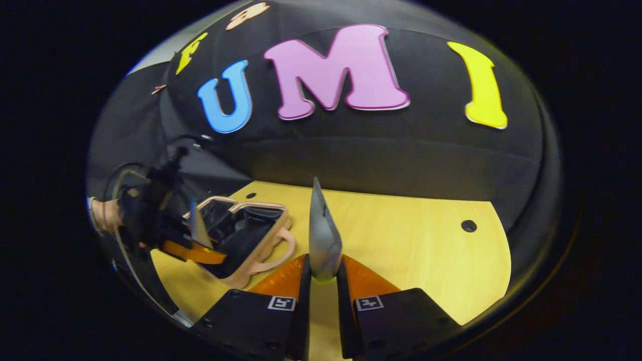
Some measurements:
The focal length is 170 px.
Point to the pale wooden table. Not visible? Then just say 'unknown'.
412,240
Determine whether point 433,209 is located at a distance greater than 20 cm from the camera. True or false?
true
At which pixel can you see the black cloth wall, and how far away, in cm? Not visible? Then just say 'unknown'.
401,155, 40.6 cm
